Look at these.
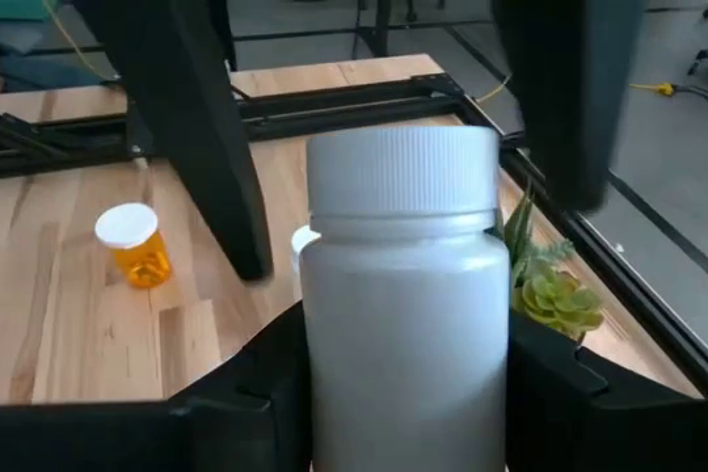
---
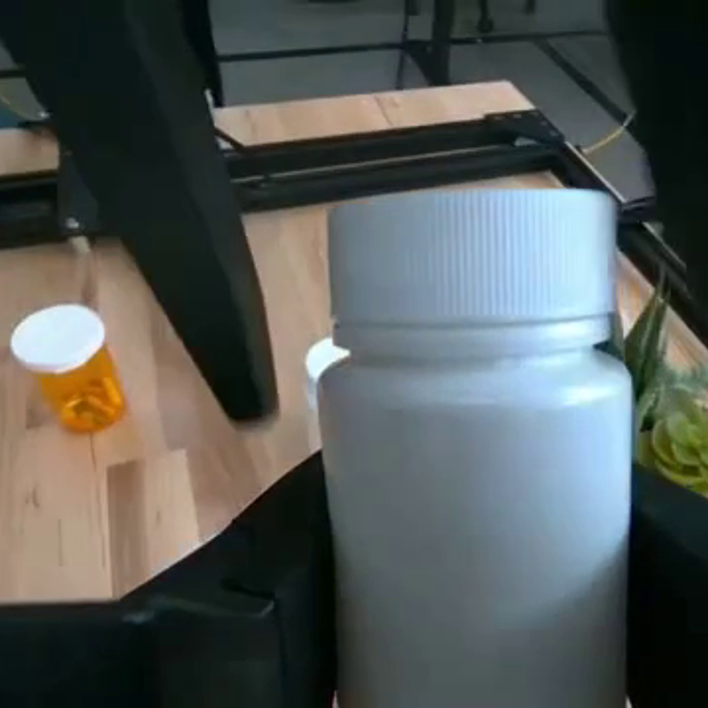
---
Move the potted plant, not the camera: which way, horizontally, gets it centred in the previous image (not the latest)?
left
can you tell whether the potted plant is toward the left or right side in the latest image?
right
